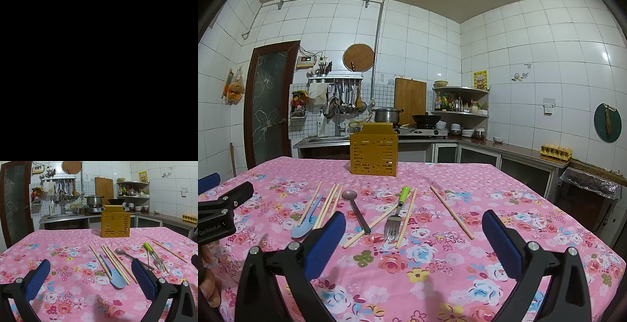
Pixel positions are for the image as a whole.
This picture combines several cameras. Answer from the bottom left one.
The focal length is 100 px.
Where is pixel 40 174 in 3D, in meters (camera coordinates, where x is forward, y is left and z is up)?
(1.134, 0.944, 1.094)

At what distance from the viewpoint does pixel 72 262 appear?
11.78 inches

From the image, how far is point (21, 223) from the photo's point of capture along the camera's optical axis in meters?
1.289

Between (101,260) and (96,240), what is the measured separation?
0.167 meters

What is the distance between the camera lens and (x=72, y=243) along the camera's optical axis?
1.443 ft

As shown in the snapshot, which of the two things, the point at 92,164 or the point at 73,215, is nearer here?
the point at 73,215

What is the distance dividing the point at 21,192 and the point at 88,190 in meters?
1.232

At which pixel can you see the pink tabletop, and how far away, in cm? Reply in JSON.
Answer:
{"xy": [74, 290], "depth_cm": 19.5}

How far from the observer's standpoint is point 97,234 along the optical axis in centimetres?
55.4

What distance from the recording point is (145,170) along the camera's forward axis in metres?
1.629

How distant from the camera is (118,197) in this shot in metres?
2.024

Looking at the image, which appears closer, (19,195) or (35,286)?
(35,286)

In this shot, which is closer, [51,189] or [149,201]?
[51,189]

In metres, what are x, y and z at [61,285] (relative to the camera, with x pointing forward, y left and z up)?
(0.205, 0.085, -0.107)

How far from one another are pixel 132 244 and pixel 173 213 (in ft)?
5.633

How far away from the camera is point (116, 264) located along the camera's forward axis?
0.954ft

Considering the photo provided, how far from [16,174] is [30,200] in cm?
60.3

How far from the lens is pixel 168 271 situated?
0.231 m
